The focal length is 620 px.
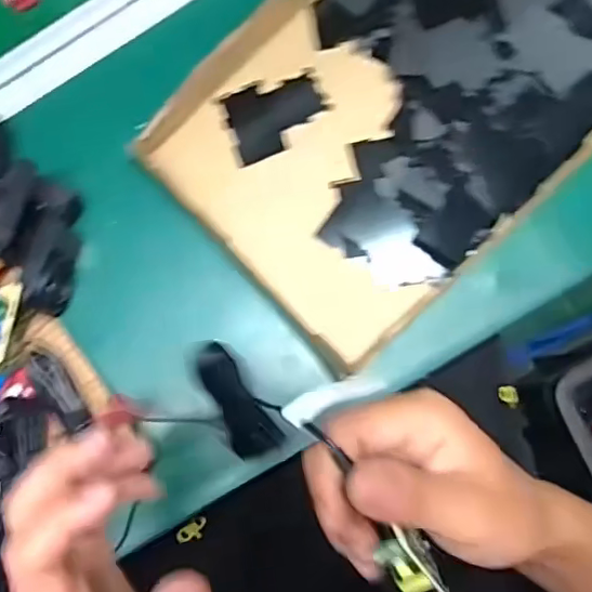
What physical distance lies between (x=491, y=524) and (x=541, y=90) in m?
0.28

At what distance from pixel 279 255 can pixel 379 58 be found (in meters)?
0.14

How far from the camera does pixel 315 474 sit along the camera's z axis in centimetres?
26.0

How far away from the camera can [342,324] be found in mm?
401

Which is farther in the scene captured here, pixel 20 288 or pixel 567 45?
pixel 567 45

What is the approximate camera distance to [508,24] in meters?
0.43

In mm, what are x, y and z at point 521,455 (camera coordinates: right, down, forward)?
(226, 165, 644)

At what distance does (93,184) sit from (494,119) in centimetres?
26.5

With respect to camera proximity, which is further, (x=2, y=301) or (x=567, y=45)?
(x=567, y=45)

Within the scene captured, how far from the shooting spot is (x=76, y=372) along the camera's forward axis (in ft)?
1.26

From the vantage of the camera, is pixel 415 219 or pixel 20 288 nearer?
pixel 20 288

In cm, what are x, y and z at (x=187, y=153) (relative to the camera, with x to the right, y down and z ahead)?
(-7.4, -9.3, 41.6)

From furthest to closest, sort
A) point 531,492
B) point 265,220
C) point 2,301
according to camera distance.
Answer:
point 265,220, point 2,301, point 531,492

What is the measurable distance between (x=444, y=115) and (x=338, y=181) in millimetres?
76

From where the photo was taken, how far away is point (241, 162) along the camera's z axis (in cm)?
42.4

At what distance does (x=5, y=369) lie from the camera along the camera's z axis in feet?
1.25

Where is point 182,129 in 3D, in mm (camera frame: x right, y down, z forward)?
(-78, -109, 419)

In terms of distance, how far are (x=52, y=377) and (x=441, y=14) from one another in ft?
1.12

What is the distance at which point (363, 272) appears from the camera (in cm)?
41.2

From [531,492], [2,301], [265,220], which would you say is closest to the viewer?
[531,492]

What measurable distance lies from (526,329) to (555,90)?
2.895ft

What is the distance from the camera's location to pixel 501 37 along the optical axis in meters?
0.43

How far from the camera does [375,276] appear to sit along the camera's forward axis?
41.1 cm
